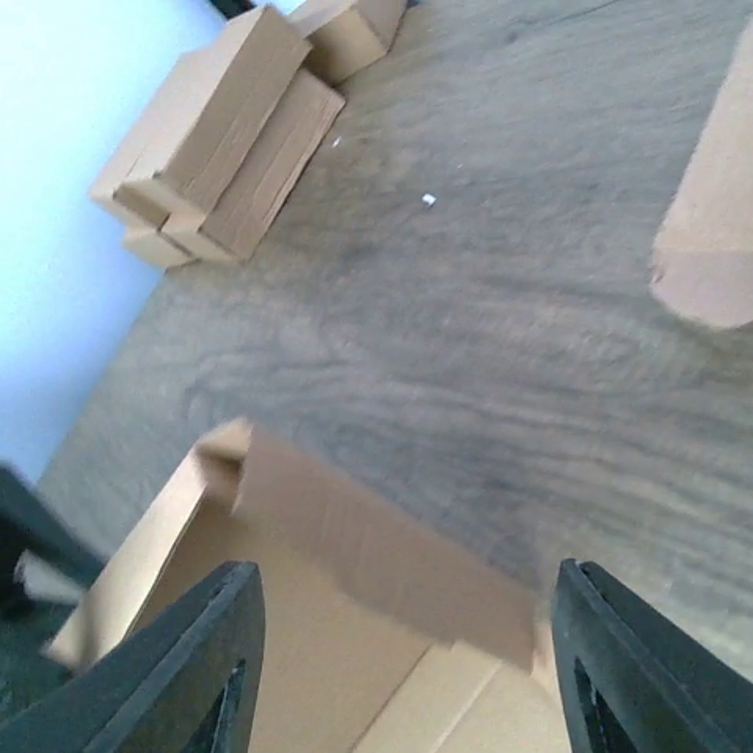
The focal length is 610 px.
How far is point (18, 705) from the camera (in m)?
0.17
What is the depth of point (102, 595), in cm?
18.1
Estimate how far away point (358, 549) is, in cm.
17.4
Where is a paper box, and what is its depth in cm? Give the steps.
Pixel: (229, 234)
Opposite edges: (195, 254), (336, 94)
Span in the image = sqrt((336 - 195)**2 + (254 - 94)**2) = 213 px
Actual span ~ 20.1 cm
Distance from the camera = focal length * actual span / span in the image = 610 * 20.1 / 213 = 57.6 cm
